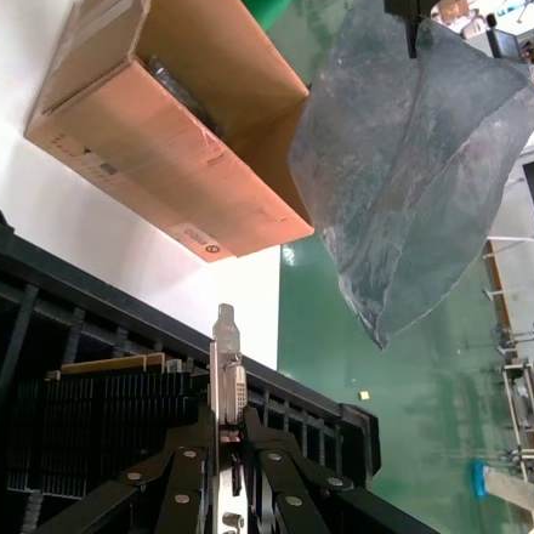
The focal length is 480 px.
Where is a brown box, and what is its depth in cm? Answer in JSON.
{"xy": [223, 197], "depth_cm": 54.0}
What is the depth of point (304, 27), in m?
3.569
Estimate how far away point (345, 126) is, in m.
0.327
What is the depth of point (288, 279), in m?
2.346
